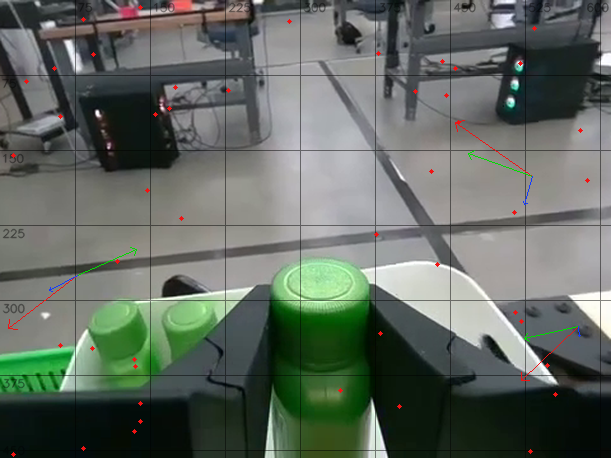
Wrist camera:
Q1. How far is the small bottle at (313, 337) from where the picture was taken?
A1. About 0.09 m.

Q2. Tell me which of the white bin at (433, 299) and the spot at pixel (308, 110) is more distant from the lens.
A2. The spot at pixel (308, 110).

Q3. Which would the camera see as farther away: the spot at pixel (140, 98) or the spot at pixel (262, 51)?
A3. The spot at pixel (262, 51).

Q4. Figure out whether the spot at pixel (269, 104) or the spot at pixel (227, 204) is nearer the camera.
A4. The spot at pixel (227, 204).

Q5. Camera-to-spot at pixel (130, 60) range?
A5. About 3.15 m.

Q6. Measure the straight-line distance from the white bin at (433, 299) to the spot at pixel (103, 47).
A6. About 3.46 m.

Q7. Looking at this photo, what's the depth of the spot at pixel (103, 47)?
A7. About 2.97 m.

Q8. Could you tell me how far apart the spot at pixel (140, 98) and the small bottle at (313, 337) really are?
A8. About 2.62 m.

